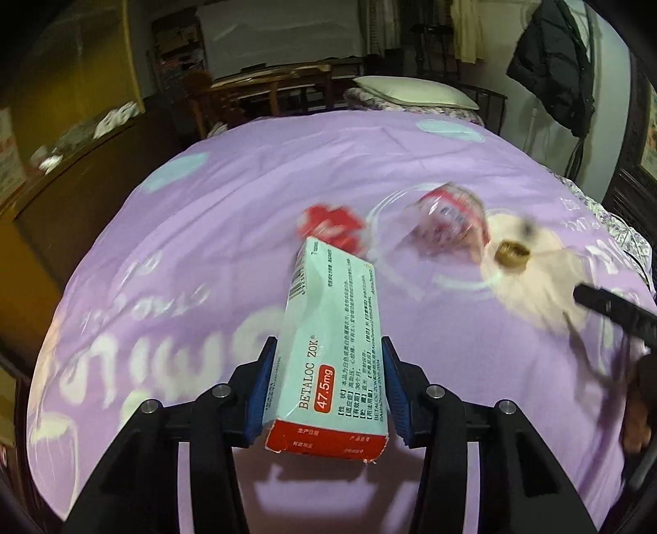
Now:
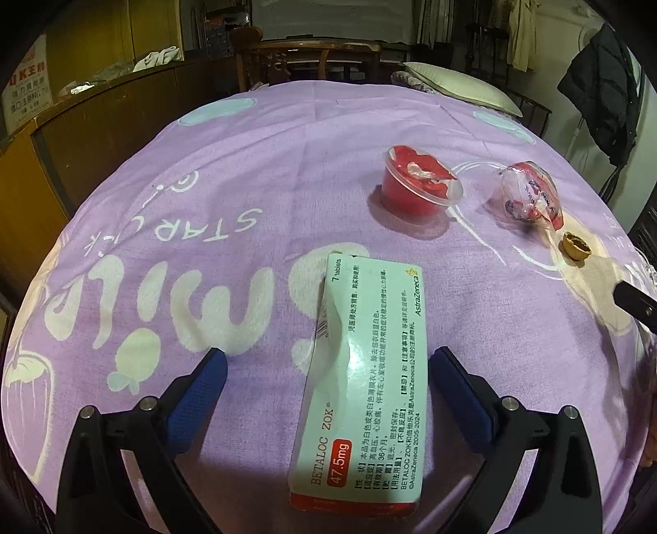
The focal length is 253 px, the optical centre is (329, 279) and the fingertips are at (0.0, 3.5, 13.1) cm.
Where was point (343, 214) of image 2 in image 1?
[271, 279]
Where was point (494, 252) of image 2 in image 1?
[407, 292]
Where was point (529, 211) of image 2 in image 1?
[449, 236]
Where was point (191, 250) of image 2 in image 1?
[162, 325]
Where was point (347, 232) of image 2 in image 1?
[277, 295]
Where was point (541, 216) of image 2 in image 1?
[465, 237]
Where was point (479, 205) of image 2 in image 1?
[402, 239]
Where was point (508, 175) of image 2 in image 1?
[425, 204]
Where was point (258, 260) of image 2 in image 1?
[212, 327]
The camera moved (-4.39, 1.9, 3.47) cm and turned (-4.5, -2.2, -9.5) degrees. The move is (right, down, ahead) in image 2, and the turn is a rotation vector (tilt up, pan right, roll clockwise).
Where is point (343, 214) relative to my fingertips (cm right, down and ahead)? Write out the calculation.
Match in image 1: (271, 279)
Lens distortion: small
Corrected for the turn = (271, 279) rotated by (4.5, 2.2, 9.5) degrees = (283, 250)
Disparity in x = 283 - 343 = -60 px
Pixels from centre = 283 - 329 = -46 px
Depth = (focal length * move right - pixels from centre * move ahead) / disparity = (253 * (-4.39) - (-46) * 3.47) / (-60) = (-1110.67 - (-159.62)) / (-60) = -951.05 / (-60) = 15.9 cm
Right of the camera = (x - centre x) * depth / focal length = (343 - 329) * 15.9 / 253 = 0.9 cm
Down from the camera = (y - centre y) * depth / focal length = (214 - 279) * 15.9 / 253 = -4.1 cm
Offset = (right, down, depth) - fingertips = (0.9, -4.1, 15.9) - (0.0, 3.5, 13.1) = (0.9, -7.6, 2.8) cm
Would closing now pinch that exact spot? no
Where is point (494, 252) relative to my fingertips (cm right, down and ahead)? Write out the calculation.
Match in image 1: (407, 292)
Lens distortion: too large to triangulate
Depth by eye ~ 14.1 cm
Right of the camera ~ 10.8 cm
Down from the camera ~ -1.7 cm
Offset = (right, down, depth) - fingertips = (10.8, -1.7, 14.1) - (0.0, 3.5, 13.1) = (10.8, -5.2, 1.0) cm
Would closing now pinch that exact spot? no
